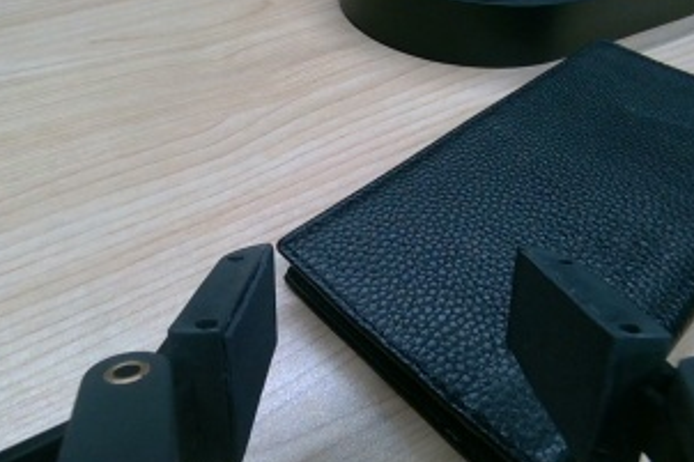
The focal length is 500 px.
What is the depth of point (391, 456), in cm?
12.4
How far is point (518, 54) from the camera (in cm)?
23.6
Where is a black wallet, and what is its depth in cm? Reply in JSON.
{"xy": [621, 168], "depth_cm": 17.5}
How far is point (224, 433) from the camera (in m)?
0.075
